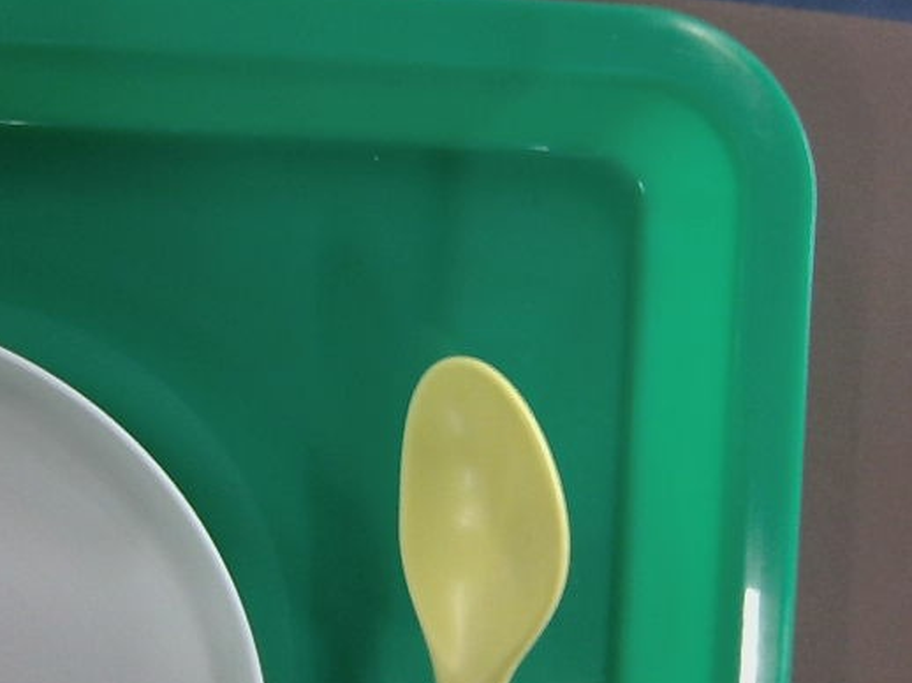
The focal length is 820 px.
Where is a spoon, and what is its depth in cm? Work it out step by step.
Pixel: (485, 521)
Opposite edges: (400, 540), (567, 540)
Apparent size = 567 - 400 = 167 px
Actual size ≈ 3.2 cm
Depth = focal length * actual size / apparent size = 820 * 3.2 / 167 = 15.7 cm
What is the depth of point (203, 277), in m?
0.18
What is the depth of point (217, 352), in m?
0.19
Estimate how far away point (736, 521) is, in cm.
16.7
